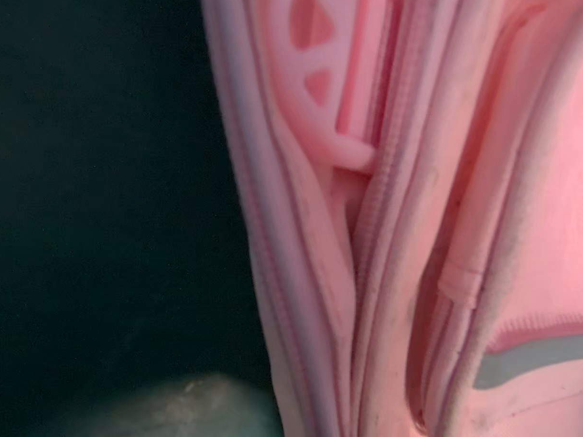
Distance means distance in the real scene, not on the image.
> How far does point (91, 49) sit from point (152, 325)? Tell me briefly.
About 0.059 m apart.
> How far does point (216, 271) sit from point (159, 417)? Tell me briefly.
About 0.044 m apart.
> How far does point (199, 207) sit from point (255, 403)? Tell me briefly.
About 0.068 m apart.
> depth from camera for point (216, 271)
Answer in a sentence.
Its depth is about 0.091 m.
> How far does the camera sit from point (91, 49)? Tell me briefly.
Looks like 0.067 m.
